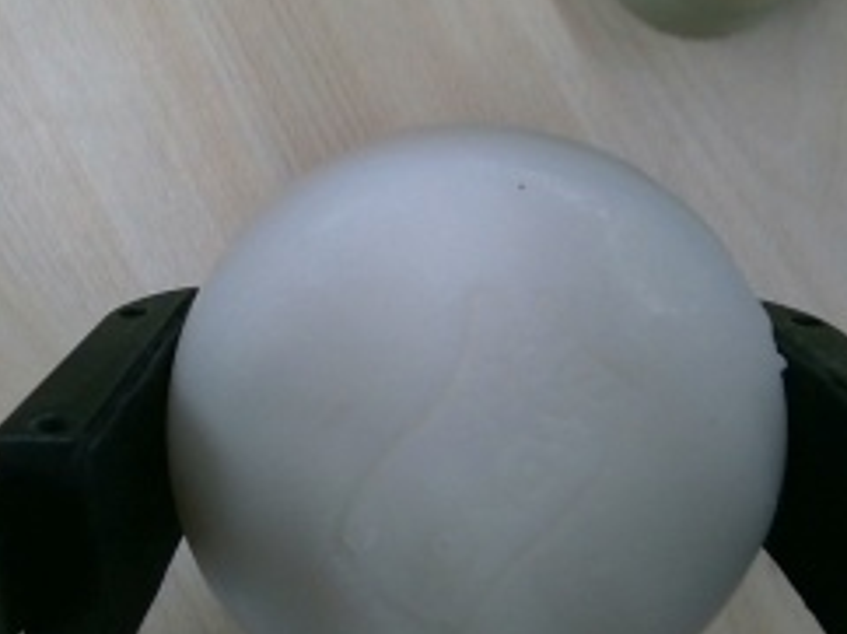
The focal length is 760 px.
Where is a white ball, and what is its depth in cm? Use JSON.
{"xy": [477, 390], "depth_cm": 6.9}
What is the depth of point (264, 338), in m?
0.073
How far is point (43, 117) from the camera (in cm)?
15.2
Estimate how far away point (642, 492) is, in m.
0.070
